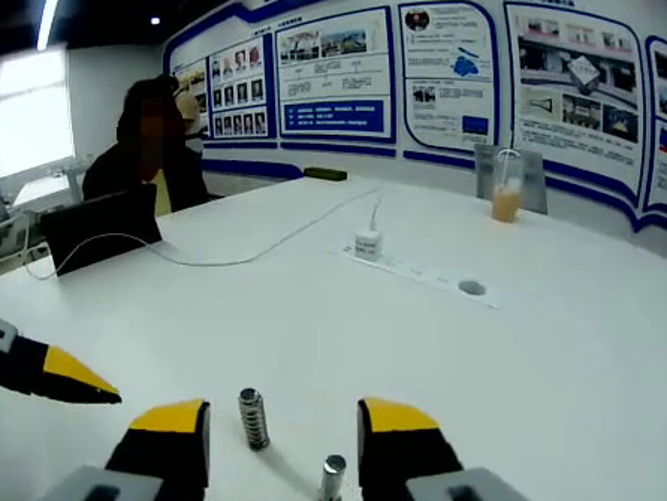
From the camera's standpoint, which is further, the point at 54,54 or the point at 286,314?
the point at 54,54

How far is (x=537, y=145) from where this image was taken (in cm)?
159.8

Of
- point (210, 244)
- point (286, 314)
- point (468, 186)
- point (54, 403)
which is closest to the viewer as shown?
point (54, 403)

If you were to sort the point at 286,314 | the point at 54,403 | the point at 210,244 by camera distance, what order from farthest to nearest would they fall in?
1. the point at 210,244
2. the point at 286,314
3. the point at 54,403

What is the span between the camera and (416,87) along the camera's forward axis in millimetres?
1946

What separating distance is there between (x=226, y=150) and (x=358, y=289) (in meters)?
3.534

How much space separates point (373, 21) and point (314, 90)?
81.2 centimetres

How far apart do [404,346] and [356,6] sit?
2.546m

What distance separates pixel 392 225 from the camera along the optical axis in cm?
64.8

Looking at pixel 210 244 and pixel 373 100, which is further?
pixel 373 100

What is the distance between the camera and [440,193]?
3.094 feet

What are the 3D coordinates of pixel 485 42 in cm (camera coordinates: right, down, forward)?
(103.1, -130.6, 151.8)

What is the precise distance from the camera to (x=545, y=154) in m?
1.587

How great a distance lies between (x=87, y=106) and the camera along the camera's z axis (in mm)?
3038

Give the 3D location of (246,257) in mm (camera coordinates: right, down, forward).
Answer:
(-139, 12, 489)

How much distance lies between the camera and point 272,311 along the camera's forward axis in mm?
354

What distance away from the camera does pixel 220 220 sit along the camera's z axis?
2.175 feet

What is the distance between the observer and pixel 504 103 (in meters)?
1.626

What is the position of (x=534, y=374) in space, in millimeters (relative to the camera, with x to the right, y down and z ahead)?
(208, 121, 252)

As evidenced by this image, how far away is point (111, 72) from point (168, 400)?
500.1 cm

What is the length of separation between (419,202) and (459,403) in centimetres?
65.2

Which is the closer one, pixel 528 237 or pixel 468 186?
pixel 528 237

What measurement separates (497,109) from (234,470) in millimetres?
2151
